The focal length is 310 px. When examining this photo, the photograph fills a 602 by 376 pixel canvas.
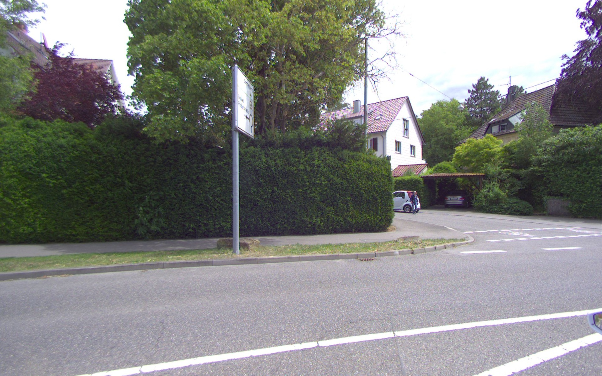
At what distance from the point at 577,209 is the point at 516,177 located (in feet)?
18.0

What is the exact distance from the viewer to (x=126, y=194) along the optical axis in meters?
10.1

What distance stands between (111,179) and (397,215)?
546 inches

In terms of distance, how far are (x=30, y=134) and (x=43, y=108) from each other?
2505 mm

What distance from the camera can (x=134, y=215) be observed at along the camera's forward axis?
1027 cm

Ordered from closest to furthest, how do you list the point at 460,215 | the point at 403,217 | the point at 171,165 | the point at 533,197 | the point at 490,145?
the point at 171,165 < the point at 403,217 < the point at 460,215 < the point at 533,197 < the point at 490,145

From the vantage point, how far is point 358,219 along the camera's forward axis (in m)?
12.2

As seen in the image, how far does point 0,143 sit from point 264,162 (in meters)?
8.09

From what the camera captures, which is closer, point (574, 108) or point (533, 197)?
point (533, 197)

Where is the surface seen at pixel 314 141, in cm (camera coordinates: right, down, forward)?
(44, -191, 1254)

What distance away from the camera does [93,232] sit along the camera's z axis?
391 inches

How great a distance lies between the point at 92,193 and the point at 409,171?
24.2m

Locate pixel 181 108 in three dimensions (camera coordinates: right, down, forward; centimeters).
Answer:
(-352, -226, 891)

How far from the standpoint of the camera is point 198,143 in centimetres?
1138

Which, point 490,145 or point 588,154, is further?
point 490,145

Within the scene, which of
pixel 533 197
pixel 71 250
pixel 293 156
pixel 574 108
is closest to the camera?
pixel 71 250

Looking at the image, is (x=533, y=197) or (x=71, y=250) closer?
(x=71, y=250)

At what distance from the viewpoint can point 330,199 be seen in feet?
39.7

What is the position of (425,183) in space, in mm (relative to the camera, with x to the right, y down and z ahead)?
(10355, -555, 26079)

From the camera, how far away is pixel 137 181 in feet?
33.5

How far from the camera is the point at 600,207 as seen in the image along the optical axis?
1852 centimetres

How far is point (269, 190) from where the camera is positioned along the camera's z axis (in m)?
11.5

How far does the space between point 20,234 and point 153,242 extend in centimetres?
395
